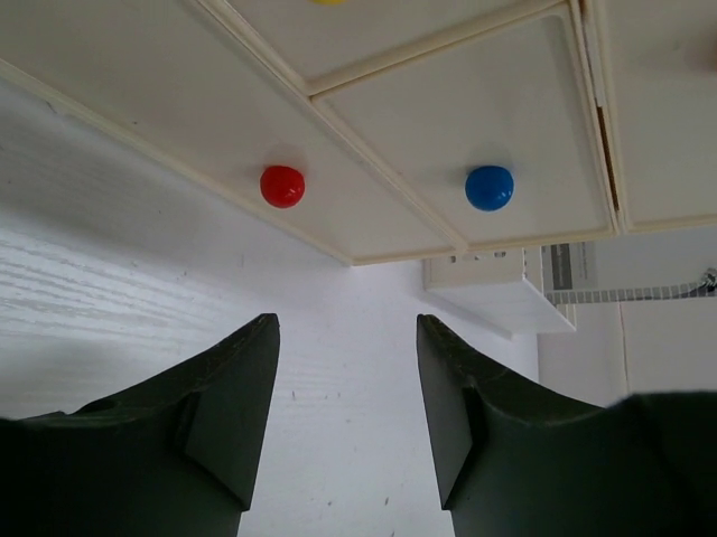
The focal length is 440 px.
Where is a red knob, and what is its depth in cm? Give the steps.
Pixel: (281, 186)
Edge pixels: (260, 186), (305, 186)
Size in pixels = 305 - 260 = 45 px
Actual size ≈ 1.9 cm
Depth = focal length × actual size / size in pixels = 440 × 1.9 / 45 = 18.6 cm
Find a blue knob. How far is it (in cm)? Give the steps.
Pixel: (490, 188)
Edge pixels: (465, 188), (513, 188)
Size in pixels = 513 - 465 = 48 px
Actual size ≈ 1.9 cm
Depth = focal length × actual size / size in pixels = 440 × 1.9 / 48 = 17.4 cm
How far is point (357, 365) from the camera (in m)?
0.298
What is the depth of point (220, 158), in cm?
17.9
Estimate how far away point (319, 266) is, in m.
0.272
